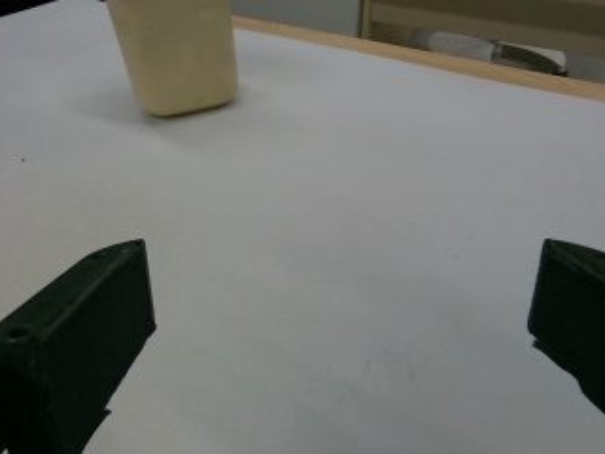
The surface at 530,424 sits 0.15 meters from the camera.
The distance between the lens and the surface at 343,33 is 1.47 meters.
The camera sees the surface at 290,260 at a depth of 0.21 meters.
